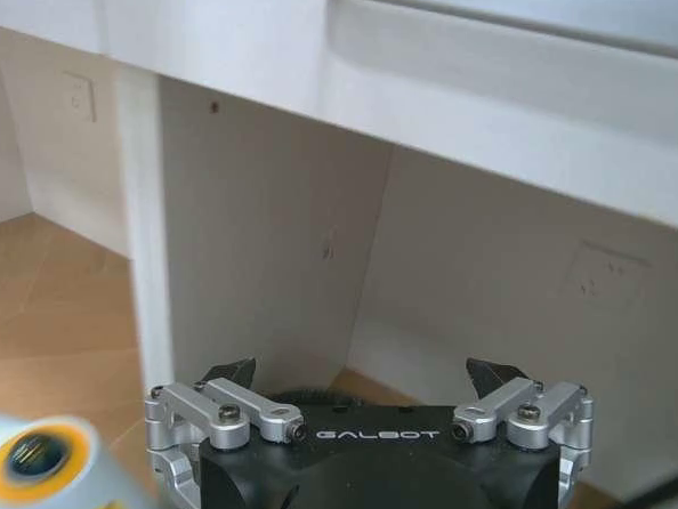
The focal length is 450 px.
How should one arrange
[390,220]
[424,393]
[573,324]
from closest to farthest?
[573,324] → [390,220] → [424,393]

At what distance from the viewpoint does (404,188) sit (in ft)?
2.415

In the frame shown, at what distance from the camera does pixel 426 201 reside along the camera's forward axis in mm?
725

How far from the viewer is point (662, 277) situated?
60.1 centimetres

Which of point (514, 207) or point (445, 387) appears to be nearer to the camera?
point (514, 207)

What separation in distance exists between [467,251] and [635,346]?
0.916 feet

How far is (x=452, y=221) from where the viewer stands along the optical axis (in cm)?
71.3

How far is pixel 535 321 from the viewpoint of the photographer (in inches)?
27.76

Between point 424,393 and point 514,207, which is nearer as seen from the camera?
point 514,207

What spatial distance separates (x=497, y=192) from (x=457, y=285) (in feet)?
0.573

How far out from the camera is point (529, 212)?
2.133 ft

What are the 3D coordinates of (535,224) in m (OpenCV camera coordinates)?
(0.287, -0.044, 0.651)

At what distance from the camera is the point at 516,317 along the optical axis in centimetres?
72.0

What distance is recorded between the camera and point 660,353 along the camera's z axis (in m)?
0.640

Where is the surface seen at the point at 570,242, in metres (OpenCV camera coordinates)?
(0.331, -0.017, 0.637)

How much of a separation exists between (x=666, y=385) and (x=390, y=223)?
1.588 ft

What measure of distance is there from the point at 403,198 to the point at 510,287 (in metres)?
0.224
